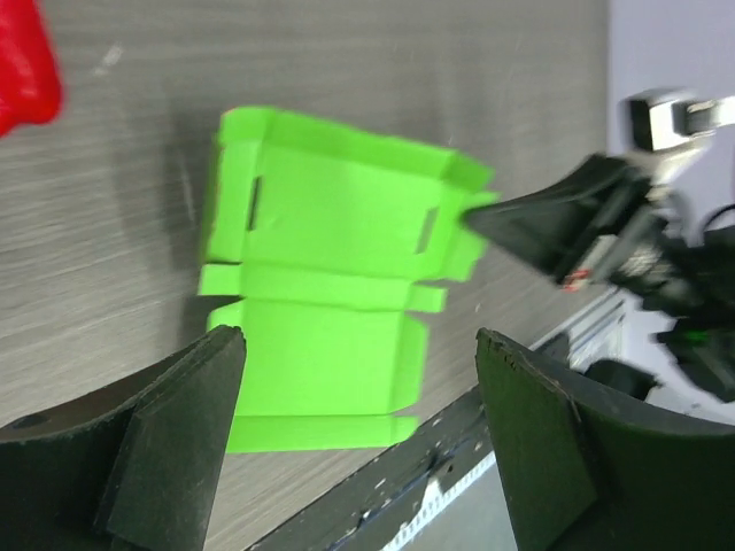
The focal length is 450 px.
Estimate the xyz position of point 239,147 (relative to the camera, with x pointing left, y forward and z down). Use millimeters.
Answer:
(72, 252, -73)

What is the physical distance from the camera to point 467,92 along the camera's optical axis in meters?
0.482

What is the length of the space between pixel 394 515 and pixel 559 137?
524 mm

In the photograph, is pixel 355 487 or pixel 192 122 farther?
pixel 355 487

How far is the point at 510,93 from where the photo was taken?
531 millimetres

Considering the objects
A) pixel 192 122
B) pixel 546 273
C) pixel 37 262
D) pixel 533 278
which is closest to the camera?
pixel 37 262

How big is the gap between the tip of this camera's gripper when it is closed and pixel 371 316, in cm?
18.6

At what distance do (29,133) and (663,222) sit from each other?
16.33 inches

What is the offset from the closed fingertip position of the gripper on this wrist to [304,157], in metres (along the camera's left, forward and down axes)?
(0.035, 0.125, -0.091)

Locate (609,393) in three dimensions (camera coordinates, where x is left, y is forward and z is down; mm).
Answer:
(-47, 87, 22)

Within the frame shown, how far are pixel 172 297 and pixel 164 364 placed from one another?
22.3cm

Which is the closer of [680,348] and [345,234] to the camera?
[345,234]

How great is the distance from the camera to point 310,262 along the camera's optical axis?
0.998 feet

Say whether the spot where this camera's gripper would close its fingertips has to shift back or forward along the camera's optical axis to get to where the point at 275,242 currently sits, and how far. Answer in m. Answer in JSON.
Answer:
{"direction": "forward", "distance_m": 0.140}

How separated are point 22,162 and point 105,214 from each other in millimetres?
48

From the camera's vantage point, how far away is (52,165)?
10.10 inches

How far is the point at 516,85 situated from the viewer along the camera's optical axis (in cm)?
53.6

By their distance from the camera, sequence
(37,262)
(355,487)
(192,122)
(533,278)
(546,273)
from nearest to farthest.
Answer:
(37,262), (192,122), (546,273), (355,487), (533,278)

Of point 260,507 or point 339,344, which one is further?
point 260,507

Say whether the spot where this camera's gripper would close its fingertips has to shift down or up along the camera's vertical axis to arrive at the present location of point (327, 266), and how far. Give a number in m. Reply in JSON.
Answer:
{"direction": "up", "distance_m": 0.026}

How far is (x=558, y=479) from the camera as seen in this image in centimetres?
8.5

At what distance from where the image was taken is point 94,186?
10.70 inches

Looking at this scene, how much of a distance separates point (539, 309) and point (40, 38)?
1.965 ft

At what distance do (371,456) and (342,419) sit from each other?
0.141 meters

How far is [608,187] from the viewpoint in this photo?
0.323 metres

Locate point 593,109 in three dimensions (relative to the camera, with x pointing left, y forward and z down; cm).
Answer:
(-33.6, 66.9, -25.2)

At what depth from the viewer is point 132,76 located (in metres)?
0.277
